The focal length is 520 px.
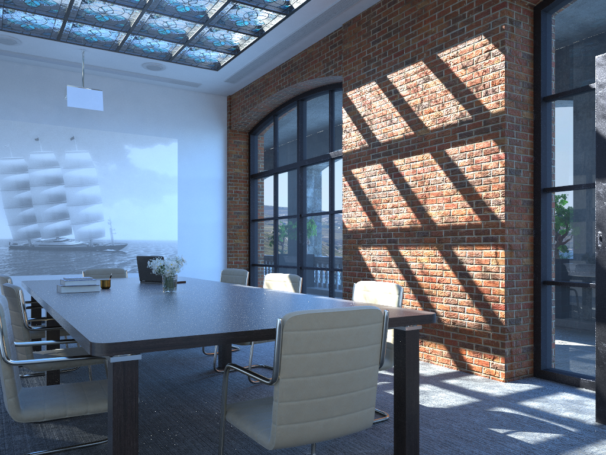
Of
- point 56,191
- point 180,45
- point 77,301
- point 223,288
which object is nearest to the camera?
point 77,301

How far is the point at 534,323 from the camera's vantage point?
15.6ft

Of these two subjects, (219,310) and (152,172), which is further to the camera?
(152,172)

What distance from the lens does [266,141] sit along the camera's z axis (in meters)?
9.49

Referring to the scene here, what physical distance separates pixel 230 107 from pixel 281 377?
27.4ft

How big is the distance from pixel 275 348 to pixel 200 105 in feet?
27.1

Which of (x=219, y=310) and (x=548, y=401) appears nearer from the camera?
(x=219, y=310)

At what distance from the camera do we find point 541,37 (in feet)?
15.4

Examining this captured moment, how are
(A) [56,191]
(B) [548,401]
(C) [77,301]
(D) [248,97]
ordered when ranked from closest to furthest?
(C) [77,301] < (B) [548,401] < (A) [56,191] < (D) [248,97]

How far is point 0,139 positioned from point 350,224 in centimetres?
550

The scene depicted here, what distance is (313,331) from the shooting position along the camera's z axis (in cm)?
209

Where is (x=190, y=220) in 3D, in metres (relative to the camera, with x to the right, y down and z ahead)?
(-2.02, -0.50, 9.44)

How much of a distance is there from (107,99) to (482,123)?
640 centimetres

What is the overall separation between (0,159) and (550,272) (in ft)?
25.1

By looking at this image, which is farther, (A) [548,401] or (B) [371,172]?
(B) [371,172]

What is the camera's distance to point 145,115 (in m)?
9.02

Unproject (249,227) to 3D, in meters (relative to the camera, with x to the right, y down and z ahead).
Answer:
(-1.01, -0.39, 9.89)

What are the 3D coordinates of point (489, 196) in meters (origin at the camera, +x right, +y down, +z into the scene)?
(1.67, -0.46, 4.71)

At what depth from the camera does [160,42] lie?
7.25 m

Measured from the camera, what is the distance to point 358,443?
3.14 meters

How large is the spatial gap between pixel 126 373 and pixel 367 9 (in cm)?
548

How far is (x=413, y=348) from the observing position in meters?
2.90

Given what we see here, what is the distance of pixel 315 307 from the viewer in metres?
3.16
